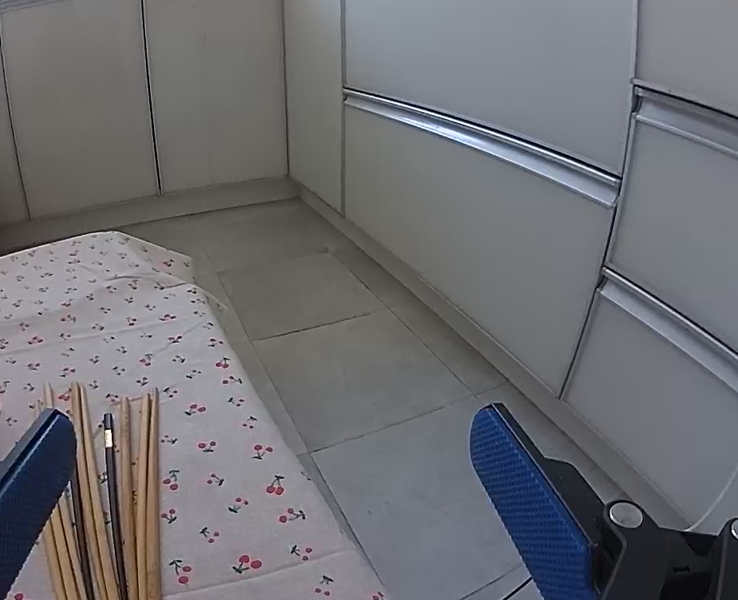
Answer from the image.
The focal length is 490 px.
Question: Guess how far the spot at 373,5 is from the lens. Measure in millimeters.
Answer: 857

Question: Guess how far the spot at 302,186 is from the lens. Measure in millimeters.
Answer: 1544

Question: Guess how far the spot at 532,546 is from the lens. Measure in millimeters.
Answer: 86

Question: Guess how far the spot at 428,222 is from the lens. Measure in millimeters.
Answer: 910

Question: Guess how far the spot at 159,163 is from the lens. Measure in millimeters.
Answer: 1297

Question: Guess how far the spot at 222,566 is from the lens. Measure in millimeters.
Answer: 270

